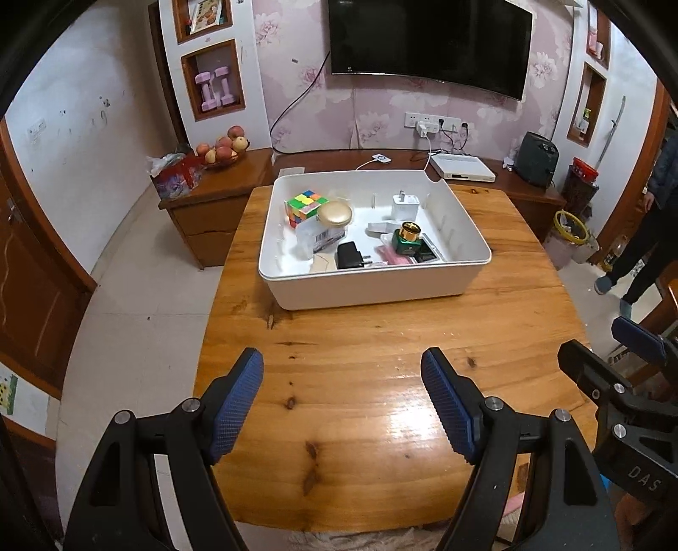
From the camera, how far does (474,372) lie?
30.4 cm

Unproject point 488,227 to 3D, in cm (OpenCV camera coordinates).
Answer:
(31.8, -12.0, 48.3)

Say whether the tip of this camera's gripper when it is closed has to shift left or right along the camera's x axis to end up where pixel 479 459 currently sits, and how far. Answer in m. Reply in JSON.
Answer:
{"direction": "right", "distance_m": 0.041}

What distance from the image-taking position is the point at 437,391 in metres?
0.093

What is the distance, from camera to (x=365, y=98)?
1084 millimetres

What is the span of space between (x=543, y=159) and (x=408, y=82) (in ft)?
2.869

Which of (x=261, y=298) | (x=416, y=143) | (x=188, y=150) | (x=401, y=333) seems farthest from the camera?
(x=416, y=143)

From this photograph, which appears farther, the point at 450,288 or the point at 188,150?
the point at 188,150

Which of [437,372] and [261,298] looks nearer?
[437,372]

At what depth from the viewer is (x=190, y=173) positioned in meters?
0.903

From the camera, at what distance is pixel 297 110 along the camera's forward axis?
3.693 feet

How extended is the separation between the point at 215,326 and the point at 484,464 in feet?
1.255

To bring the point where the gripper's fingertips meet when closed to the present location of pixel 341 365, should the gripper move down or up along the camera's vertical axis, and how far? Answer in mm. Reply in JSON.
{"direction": "down", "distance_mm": 69}

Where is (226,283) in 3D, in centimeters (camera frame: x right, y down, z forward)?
(-18.9, 0.0, 40.6)

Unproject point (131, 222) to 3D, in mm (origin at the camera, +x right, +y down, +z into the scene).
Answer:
(-1784, -526, 1671)

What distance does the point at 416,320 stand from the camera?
0.358 meters

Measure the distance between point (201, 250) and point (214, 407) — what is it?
1332mm

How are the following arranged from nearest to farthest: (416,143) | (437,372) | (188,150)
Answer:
(437,372), (188,150), (416,143)

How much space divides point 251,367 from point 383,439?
233 mm

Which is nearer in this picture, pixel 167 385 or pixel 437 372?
pixel 437 372

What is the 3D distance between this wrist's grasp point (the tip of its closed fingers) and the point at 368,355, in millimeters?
209

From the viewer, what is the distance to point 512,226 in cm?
48.8

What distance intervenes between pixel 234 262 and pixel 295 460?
1.092ft

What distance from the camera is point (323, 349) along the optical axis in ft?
1.102

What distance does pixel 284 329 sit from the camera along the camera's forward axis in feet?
1.163

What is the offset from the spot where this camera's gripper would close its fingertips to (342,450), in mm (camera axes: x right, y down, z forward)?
(3, 156, 125)

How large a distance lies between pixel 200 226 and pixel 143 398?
2.837 feet
